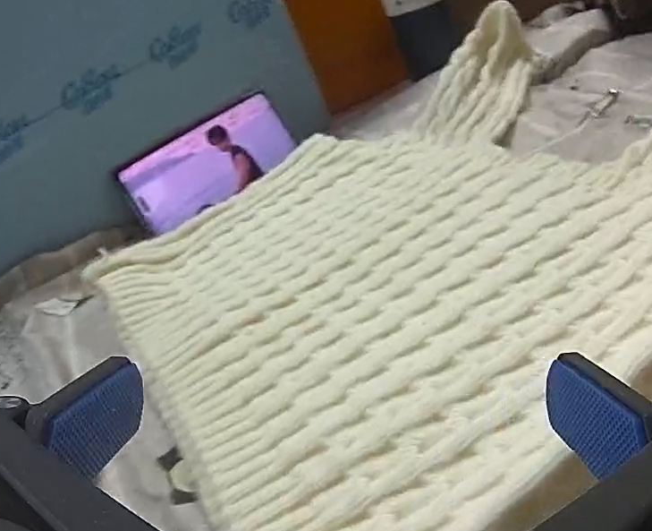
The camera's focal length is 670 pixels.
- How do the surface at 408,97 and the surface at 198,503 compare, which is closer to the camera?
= surface at 198,503
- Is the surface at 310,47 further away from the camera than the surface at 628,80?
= Yep.
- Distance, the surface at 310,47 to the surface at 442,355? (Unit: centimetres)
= 48.3
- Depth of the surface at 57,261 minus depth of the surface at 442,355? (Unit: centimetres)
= 26.0
